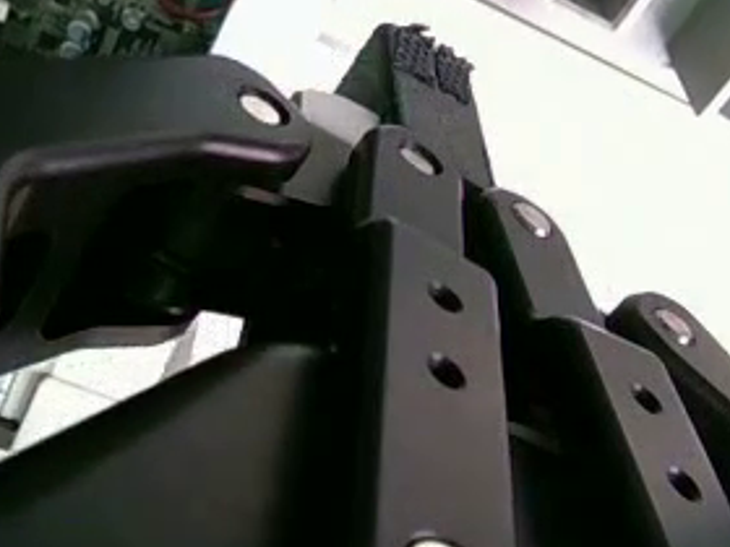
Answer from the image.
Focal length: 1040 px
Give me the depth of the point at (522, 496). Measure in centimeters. It's roughly 10 centimeters from the lens.
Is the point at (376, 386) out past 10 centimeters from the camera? No.
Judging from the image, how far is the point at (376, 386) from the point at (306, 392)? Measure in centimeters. They're about 1 centimeter apart.
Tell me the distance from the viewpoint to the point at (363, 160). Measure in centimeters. I'd estimate 13 centimeters.
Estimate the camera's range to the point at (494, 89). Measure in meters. Estimated at 0.39 meters.
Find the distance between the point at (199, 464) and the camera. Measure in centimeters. It's about 8 centimeters away.
